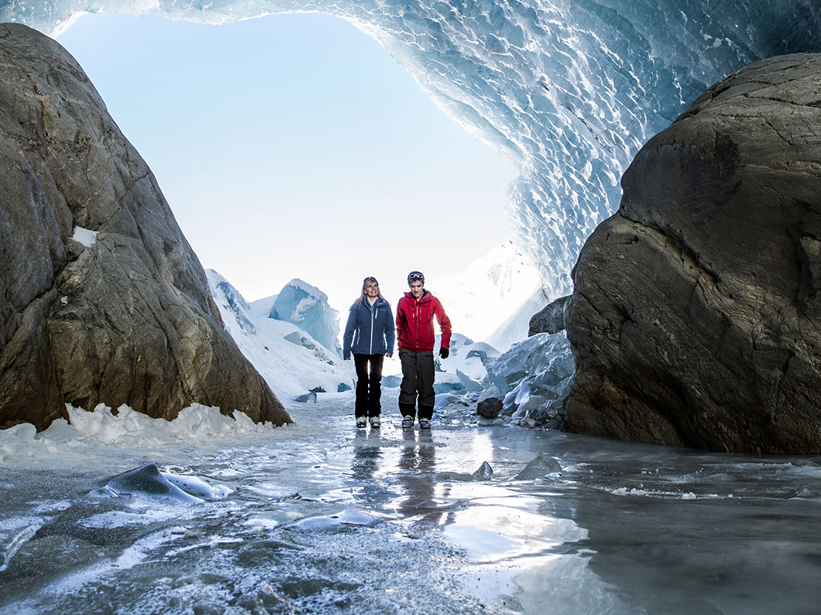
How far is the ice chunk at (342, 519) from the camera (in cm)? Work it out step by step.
Endpoints: (292, 526), (382, 517)
True span ≈ 27.8 cm
Span in pixels = √((382 - 292)² + (526 - 517)²) = 90 px
Focal length ≈ 660 px
Distance from the camera = focal length · true span / span in pixels = 660 · 27.8 / 90 = 203.9 cm
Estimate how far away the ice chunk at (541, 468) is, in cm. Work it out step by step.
Endpoints: (514, 477), (560, 463)
True span ≈ 24.5 cm
Span in pixels = √((560 - 514)² + (477 - 463)²) = 48 px
Distance from the camera = focal length · true span / span in pixels = 660 · 24.5 / 48 = 336.9 cm
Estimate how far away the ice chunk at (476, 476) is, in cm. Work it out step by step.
Endpoints: (437, 474), (492, 470)
True span ≈ 26.9 cm
Span in pixels = √((492 - 437)² + (474 - 470)²) = 55 px
Distance from the camera = focal length · true span / span in pixels = 660 · 26.9 / 55 = 322.8 cm
